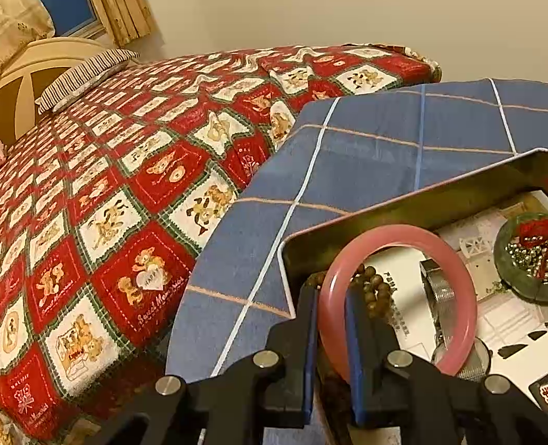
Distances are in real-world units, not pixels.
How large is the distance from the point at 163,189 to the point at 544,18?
4.382ft

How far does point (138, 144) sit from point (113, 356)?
321 millimetres

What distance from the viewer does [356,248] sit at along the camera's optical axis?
129mm

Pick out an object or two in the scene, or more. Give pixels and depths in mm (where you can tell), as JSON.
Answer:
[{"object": "tin box", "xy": [429, 189], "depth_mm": 167}, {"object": "pink bangle", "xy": [450, 288]}]

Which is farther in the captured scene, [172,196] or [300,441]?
[172,196]

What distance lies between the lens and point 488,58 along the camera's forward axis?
0.962 m

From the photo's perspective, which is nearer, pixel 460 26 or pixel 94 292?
pixel 94 292

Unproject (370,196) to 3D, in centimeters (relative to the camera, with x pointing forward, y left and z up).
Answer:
(23.8, -7.5, 2.0)

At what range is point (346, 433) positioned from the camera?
0.128 meters

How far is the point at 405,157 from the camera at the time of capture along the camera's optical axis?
0.258m

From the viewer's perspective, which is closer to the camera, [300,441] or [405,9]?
[300,441]

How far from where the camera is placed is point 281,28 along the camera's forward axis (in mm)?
1608

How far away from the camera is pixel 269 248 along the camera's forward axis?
0.743 feet

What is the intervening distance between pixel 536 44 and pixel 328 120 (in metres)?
1.181

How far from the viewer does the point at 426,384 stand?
0.210 ft

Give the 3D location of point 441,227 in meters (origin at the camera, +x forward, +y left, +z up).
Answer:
(0.196, -0.114, -0.004)

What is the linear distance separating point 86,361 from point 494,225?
0.345 m

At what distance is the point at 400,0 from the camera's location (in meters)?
1.052
